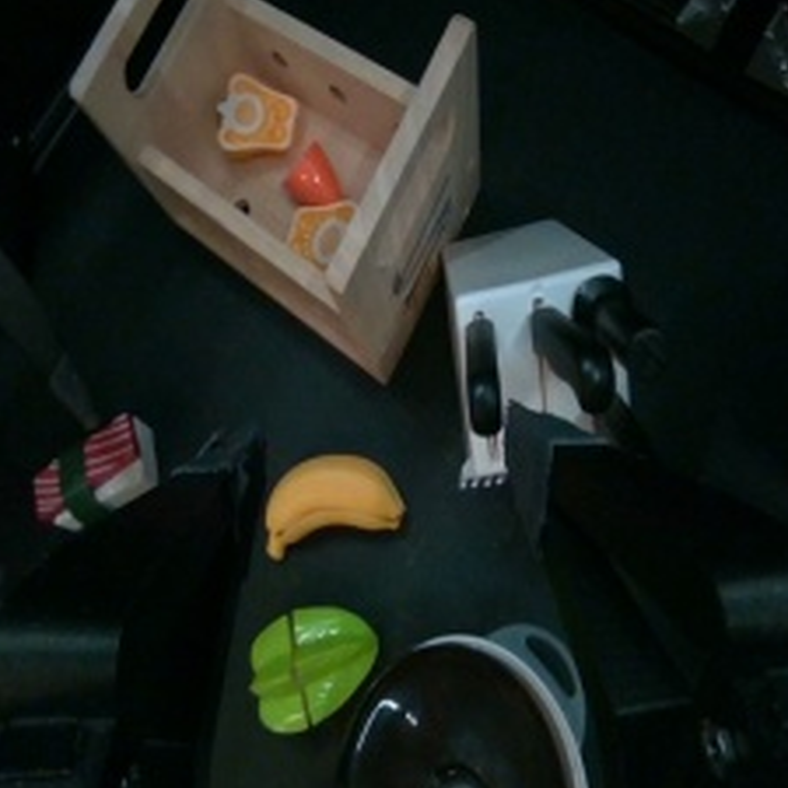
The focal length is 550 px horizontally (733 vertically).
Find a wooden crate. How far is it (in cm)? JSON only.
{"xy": [351, 148], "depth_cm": 40.2}
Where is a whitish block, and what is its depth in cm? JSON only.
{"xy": [530, 288], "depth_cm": 24.3}
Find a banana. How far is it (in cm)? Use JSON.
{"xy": [337, 499], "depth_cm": 33.5}
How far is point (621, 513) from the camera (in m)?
0.093
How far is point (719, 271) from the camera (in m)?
0.339
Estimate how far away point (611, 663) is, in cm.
10.5
